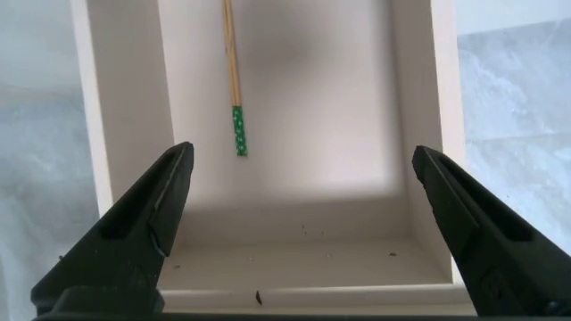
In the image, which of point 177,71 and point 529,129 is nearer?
point 177,71

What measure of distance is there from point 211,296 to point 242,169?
0.18 metres

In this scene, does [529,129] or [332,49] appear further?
[529,129]

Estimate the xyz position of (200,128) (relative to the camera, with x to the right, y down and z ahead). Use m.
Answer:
(-0.125, -0.047, 0.430)

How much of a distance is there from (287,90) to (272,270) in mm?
231

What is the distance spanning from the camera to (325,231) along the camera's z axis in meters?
0.41

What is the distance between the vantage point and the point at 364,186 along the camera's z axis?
1.311 feet

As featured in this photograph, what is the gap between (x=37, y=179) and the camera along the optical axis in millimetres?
920

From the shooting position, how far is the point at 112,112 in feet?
1.07

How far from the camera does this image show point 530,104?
2.179ft

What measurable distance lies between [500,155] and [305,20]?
59.6cm

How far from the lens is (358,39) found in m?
0.37

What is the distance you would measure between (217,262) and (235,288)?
81mm

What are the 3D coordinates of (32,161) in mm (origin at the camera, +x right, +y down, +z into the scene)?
(-803, 4, 918)

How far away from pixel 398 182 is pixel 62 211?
1014mm

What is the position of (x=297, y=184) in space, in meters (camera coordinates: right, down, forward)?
(0.018, 0.034, 0.416)

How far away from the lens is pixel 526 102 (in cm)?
66.5

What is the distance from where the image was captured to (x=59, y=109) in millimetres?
886

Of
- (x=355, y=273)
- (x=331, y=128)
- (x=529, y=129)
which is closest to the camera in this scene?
(x=355, y=273)

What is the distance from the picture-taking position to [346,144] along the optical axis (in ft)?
1.30

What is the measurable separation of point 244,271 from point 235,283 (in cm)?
2.6

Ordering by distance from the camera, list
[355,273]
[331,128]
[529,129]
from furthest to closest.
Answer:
[529,129] → [331,128] → [355,273]

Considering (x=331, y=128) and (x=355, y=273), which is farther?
(x=331, y=128)
